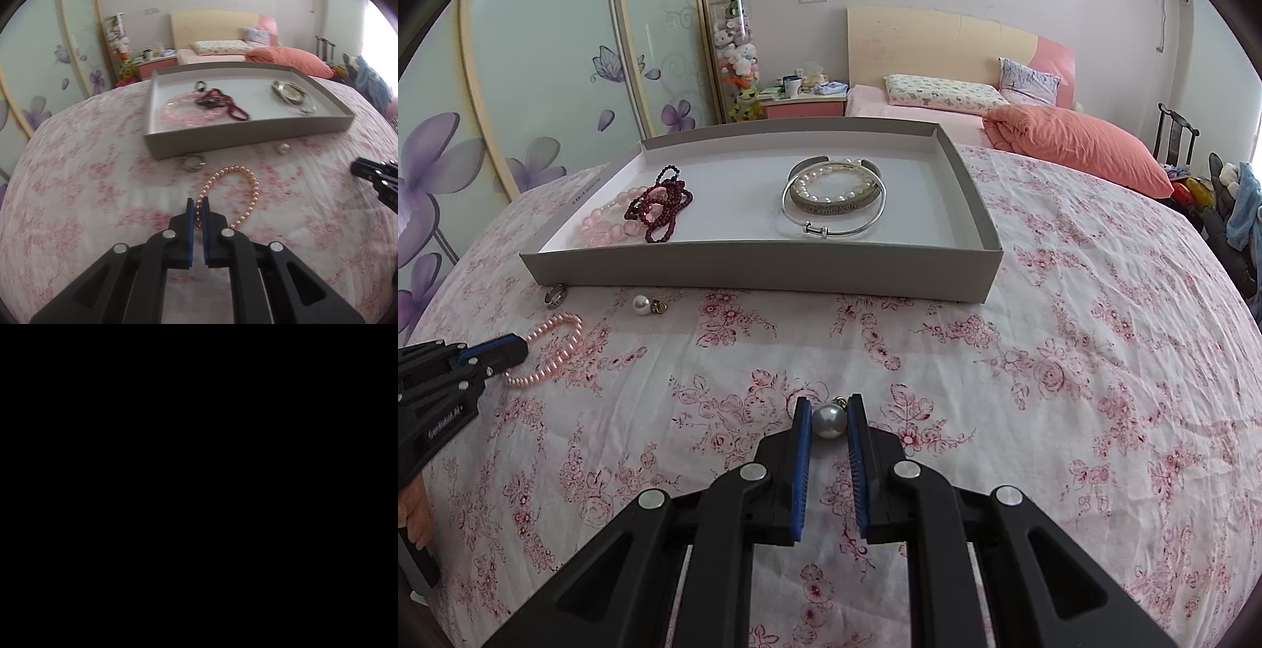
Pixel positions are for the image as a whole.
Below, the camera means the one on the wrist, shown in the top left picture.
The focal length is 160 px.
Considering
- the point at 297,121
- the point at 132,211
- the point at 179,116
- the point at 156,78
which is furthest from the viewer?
the point at 156,78

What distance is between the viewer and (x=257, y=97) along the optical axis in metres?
0.236

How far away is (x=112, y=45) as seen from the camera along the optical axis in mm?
1295

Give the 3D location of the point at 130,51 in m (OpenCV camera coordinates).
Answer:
(-0.850, -1.379, 1.482)

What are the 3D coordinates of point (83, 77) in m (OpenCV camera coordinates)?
(-1.018, -0.752, 0.960)

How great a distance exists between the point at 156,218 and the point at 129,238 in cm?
3.1

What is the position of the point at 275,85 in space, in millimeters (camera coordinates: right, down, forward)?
(139, -140, 240)

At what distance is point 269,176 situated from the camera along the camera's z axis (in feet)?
0.474

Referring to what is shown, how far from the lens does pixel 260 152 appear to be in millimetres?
163

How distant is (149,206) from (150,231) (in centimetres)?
2.4

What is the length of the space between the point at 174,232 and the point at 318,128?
21.3 cm

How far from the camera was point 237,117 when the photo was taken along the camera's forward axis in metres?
0.196

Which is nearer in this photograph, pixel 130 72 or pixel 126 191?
pixel 126 191

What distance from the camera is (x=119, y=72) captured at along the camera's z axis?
5.265ft

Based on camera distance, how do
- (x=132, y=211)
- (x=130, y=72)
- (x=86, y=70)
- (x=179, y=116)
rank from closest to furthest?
(x=132, y=211), (x=179, y=116), (x=86, y=70), (x=130, y=72)

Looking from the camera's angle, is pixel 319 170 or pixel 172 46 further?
pixel 172 46

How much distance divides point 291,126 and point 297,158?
0.037 metres

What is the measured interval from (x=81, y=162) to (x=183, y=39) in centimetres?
207.5

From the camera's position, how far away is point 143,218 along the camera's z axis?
0.124m

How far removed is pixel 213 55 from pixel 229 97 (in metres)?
1.573

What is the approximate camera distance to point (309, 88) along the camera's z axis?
25.8 centimetres

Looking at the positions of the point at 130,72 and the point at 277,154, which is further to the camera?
the point at 130,72

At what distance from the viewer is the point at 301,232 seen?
106mm
